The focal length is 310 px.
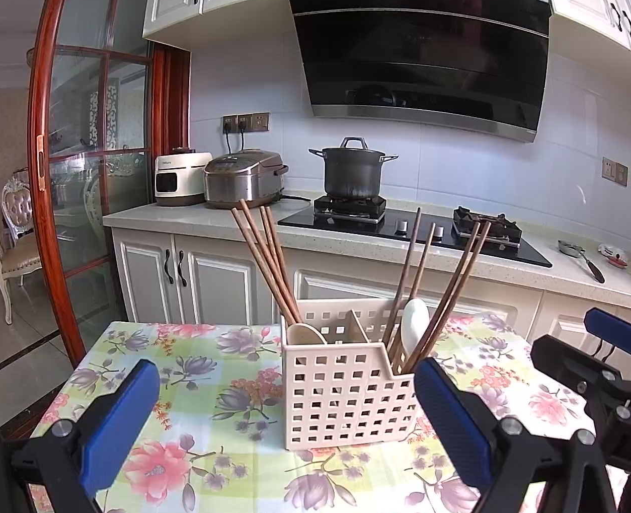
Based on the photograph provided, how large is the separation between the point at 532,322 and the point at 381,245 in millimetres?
472

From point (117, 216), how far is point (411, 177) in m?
1.206

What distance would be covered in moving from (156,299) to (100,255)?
0.457 m

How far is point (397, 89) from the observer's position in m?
1.004

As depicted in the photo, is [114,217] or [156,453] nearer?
[156,453]

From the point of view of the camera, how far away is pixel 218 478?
24.3 centimetres

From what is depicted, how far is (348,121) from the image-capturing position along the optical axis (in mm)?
1233

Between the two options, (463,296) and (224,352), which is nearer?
(224,352)

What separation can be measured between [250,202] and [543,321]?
1033mm

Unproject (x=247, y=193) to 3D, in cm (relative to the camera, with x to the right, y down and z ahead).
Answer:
(-24.4, -23.2, 109.6)

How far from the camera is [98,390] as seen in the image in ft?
1.068

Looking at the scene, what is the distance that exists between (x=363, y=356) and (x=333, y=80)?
1091 mm

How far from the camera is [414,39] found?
83.5 centimetres

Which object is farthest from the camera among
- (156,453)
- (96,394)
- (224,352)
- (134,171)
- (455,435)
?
(134,171)

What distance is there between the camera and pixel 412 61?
2.950 feet

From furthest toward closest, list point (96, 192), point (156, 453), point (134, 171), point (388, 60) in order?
point (134, 171), point (96, 192), point (388, 60), point (156, 453)

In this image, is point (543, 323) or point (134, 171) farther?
point (134, 171)

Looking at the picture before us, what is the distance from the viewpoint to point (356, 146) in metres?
1.007

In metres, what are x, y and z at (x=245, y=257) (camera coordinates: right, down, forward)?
(-0.205, 0.001, 0.897)

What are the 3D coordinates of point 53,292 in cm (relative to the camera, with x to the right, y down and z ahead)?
(-106.9, 13.2, 93.4)

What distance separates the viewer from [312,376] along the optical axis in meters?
0.251

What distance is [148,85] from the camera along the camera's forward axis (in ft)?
4.202

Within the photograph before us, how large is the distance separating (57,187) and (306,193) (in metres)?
1.103
